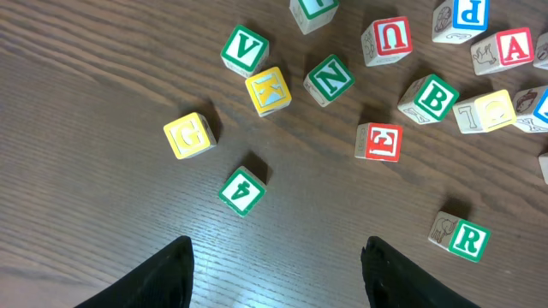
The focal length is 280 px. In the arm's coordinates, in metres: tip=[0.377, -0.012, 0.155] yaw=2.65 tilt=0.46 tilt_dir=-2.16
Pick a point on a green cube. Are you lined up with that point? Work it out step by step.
Green cube: pixel (242, 192)
Where the gripper would land: (266, 195)
Error right in the image ≈ -0.020 m
Error up in the image ≈ 0.003 m
Image right, in the arm's axes = (cos(yaw), sin(yaw)) = (cos(2.65), sin(2.65)) = (-0.882, 0.472)
Image up, in the arm's axes = (-sin(yaw), cos(yaw)) = (-0.472, -0.882)
Move = error right · image right + error up · image up = -0.020 · (-0.882, 0.472) + 0.003 · (-0.472, -0.882) = (0.016, -0.012) m
Goal = tip + move = (0.377, -0.012) + (0.016, -0.012) = (0.393, -0.024) m
Distance to move = √(0.016² + (-0.012)²) = 0.02000 m
Lined up (within 0.02 m)? 0.02000 ≥ 0.02, so no
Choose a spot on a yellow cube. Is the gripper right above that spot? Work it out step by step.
Yellow cube: pixel (267, 86)
Where the gripper would land: (266, 195)
Error right in the image ≈ 0.000 m
Error up in the image ≈ 0.089 m
Image right, in the arm's axes = (cos(yaw), sin(yaw)) = (cos(2.65), sin(2.65)) = (-0.882, 0.472)
Image up, in the arm's axes = (-sin(yaw), cos(yaw)) = (-0.472, -0.882)
Move = error right · image right + error up · image up = 0.000 · (-0.882, 0.472) + 0.089 · (-0.472, -0.882) = (-0.042, -0.078) m
Goal = tip + move = (0.377, -0.012) + (-0.042, -0.078) = (0.335, -0.090) m
Distance to move = √((-0.042)² + (-0.078)²) = 0.089 m
Lined up (within 0.02 m)? 0.089 ≥ 0.02, so no
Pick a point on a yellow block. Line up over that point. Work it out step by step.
Yellow block: pixel (493, 103)
Where the gripper would land: (266, 195)
Error right in the image ≈ 0.191 m
Error up in the image ≈ 0.078 m
Image right, in the arm's axes = (cos(yaw), sin(yaw)) = (cos(2.65), sin(2.65)) = (-0.882, 0.472)
Image up, in the arm's axes = (-sin(yaw), cos(yaw)) = (-0.472, -0.882)
Move = error right · image right + error up · image up = 0.191 · (-0.882, 0.472) + 0.078 · (-0.472, -0.882) = (-0.205, 0.021) m
Goal = tip + move = (0.377, -0.012) + (-0.205, 0.021) = (0.172, 0.009) m
Distance to move = √((-0.205)² + 0.021²) = 0.206 m
Lined up to begin with (within 0.02 m)? 0.206 ≥ 0.02, so no
